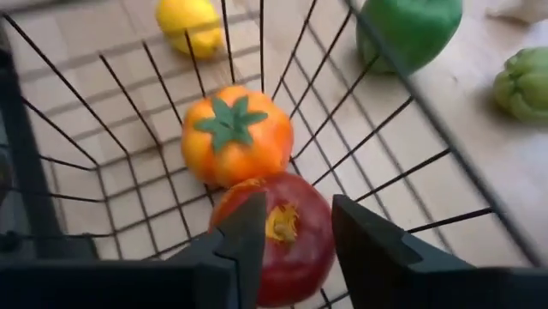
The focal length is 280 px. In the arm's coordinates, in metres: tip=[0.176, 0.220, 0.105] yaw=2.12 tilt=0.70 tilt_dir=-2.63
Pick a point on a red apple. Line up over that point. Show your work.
Red apple: at (282, 245)
Going straight down, the gripper lands at: (293, 214)
Gap right in the picture ~ -0.006 m
Gap up in the picture ~ -0.015 m
Picture right, in the arm's axes = (cos(yaw), sin(yaw)) = (cos(2.12), sin(2.12)) = (-0.522, 0.853)
Picture up, in the arm's axes = (-sin(yaw), cos(yaw)) = (-0.853, -0.522)
Move = gap right * picture right + gap up * picture up = -0.006 * (-0.522, 0.853) + (-0.015) * (-0.853, -0.522) = (0.016, 0.003) m
New position = tip + move = (0.176, 0.220) + (0.016, 0.003) = (0.192, 0.223) m
Distance to move = sqrt(0.016**2 + 0.003**2) = 0.016 m
Already lined up (within 0.02 m)? 0.016 < 0.02, so yes
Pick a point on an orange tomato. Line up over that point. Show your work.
Orange tomato: at (235, 141)
Going straight down, the gripper lands at: (293, 214)
Gap right in the picture ~ -0.034 m
Gap up in the picture ~ 0.048 m
Picture right, in the arm's axes = (cos(yaw), sin(yaw)) = (cos(2.12), sin(2.12)) = (-0.522, 0.853)
Picture up, in the arm's axes = (-sin(yaw), cos(yaw)) = (-0.853, -0.522)
Move = gap right * picture right + gap up * picture up = -0.034 * (-0.522, 0.853) + 0.048 * (-0.853, -0.522) = (-0.023, -0.054) m
New position = tip + move = (0.176, 0.220) + (-0.023, -0.054) = (0.153, 0.166) m
Distance to move = sqrt((-0.023)**2 + (-0.054)**2) = 0.059 m
Already lined up (within 0.02 m)? 0.059 >= 0.02, so no
